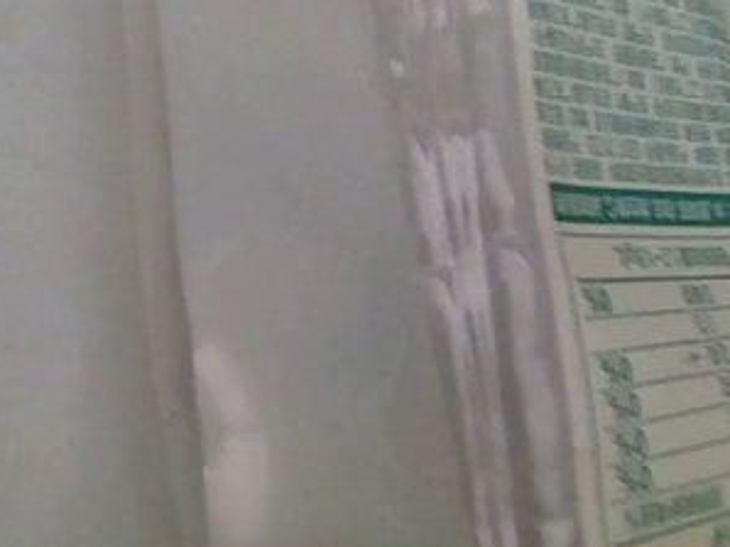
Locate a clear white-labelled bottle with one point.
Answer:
[385, 244]

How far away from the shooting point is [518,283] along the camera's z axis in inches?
3.45

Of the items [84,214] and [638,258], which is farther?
[84,214]

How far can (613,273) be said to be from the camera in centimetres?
9.0

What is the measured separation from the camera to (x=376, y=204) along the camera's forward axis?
0.483 feet

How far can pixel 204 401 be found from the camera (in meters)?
0.13

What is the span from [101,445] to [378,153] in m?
0.06

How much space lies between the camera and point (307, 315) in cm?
13.7

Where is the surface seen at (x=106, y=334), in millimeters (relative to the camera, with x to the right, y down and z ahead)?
(-33, 8, 122)

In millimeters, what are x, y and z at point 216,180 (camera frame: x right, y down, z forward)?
(-21, -13, 135)

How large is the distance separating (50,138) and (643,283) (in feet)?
0.25

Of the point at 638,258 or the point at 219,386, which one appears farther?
the point at 219,386

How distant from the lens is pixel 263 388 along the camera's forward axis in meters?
0.13

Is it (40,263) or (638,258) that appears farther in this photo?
(40,263)

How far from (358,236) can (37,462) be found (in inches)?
2.22

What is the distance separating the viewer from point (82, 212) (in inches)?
4.89

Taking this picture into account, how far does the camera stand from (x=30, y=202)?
0.12m

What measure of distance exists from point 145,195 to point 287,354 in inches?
1.15
